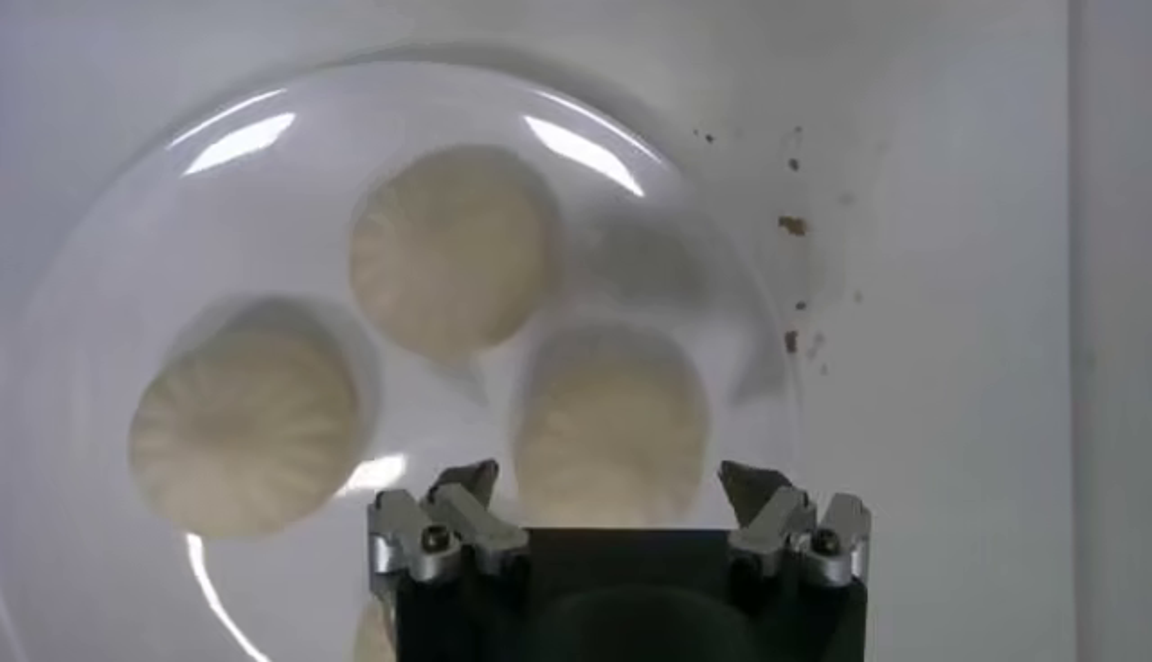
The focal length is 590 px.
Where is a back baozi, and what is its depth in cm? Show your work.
Pixel: (609, 430)
Edge pixels: (515, 441), (706, 441)
Size in the image = 706 - 515 = 191 px
Real size ~ 8.4 cm
Depth = focal length * real size / size in the image = 590 * 8.4 / 191 = 25.9 cm
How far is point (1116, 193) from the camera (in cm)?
27.3
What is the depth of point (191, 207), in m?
0.231
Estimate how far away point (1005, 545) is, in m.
0.287
